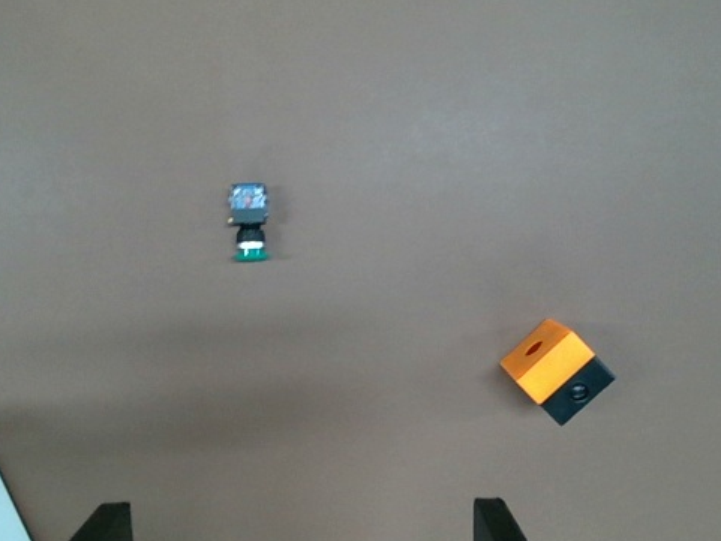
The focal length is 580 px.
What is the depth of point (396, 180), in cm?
60.6
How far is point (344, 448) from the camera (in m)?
0.652
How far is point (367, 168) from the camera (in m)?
0.606
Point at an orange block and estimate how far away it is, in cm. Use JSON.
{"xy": [550, 355], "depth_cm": 55.0}
